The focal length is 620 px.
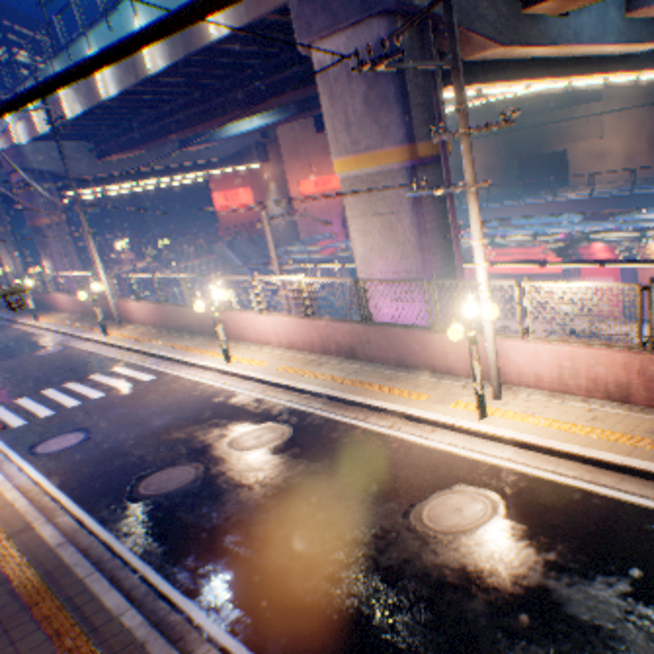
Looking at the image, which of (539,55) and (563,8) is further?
(539,55)

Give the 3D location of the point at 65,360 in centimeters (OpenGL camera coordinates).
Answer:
(-996, -147, -2594)

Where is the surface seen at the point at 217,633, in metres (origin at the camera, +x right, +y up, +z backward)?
(-1.32, -3.78, -7.55)

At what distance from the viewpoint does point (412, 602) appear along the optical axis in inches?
284

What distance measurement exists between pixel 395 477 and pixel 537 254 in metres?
30.9

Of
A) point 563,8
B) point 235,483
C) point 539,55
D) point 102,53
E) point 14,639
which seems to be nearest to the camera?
point 102,53

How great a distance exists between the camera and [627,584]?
6.56 metres

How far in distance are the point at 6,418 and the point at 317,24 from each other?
45.3ft

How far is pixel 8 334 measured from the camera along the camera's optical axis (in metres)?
35.4

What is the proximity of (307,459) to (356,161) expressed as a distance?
8608mm

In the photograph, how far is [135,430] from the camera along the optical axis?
15.8 meters

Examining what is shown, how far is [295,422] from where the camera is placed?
45.9 ft

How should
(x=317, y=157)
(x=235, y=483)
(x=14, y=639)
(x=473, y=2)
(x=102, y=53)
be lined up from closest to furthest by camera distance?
(x=102, y=53) → (x=14, y=639) → (x=235, y=483) → (x=473, y=2) → (x=317, y=157)

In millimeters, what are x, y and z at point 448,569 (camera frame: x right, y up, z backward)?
(1574, -3145, -7658)

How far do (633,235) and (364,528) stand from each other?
1836cm

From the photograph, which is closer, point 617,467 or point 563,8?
point 617,467

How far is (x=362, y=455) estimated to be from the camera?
11.6 m

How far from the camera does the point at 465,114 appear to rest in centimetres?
1105

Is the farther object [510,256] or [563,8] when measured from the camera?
[510,256]

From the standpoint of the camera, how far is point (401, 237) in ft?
54.3

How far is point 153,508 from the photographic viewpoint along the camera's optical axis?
11.4 meters

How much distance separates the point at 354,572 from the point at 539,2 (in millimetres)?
14847

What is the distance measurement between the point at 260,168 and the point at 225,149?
553 cm
